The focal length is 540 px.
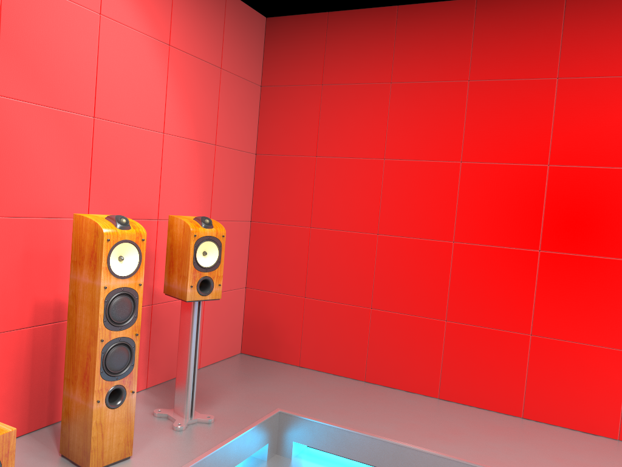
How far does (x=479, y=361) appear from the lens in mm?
3307

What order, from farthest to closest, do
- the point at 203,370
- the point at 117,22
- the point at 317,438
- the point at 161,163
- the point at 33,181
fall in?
the point at 203,370, the point at 161,163, the point at 317,438, the point at 117,22, the point at 33,181

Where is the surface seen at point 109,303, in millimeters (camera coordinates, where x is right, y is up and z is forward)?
(-813, -283, 2169)

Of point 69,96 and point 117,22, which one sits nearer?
point 69,96

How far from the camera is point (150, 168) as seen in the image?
119 inches

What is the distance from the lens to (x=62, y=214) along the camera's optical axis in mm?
2546

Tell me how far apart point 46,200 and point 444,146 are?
2.28 meters

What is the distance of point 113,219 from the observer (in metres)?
2.21

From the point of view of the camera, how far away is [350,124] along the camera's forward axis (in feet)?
12.0

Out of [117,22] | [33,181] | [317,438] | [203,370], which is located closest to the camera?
[33,181]

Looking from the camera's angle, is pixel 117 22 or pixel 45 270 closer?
pixel 45 270

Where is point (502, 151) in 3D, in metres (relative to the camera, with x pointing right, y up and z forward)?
(1.15, 0.49, 3.24)

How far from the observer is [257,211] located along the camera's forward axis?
4.00 meters

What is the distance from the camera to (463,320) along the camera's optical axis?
3348mm

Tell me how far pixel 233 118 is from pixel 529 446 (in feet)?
8.80

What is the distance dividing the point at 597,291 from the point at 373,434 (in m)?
1.49

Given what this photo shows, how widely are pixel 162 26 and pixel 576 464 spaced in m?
3.15

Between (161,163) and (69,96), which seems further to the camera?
(161,163)

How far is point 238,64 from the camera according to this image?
12.1 ft

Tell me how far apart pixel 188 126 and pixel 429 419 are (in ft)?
7.34

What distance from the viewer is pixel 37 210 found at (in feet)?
7.95

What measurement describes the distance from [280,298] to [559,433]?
6.43 ft

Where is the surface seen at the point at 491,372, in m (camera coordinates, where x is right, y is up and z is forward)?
(1.10, -0.84, 3.28)
